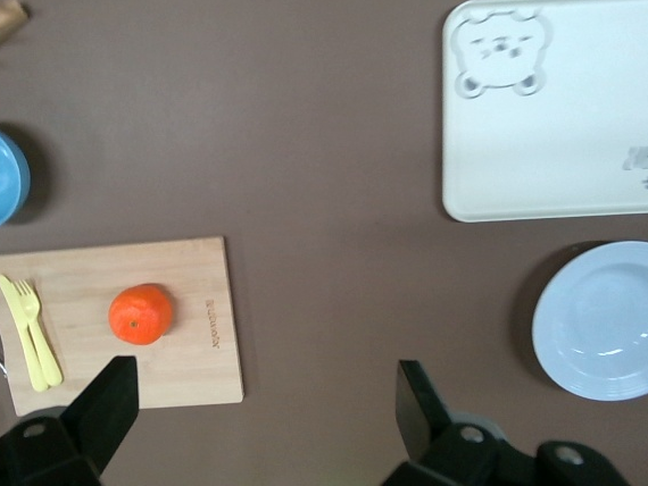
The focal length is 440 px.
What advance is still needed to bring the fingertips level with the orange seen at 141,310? 0.362 m
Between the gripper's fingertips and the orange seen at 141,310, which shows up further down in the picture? The gripper's fingertips
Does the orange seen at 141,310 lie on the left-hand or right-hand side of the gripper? Left
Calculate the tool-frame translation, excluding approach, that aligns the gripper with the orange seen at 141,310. Left: 0.177 m; down: 0.082 m
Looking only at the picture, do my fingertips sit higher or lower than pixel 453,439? Higher
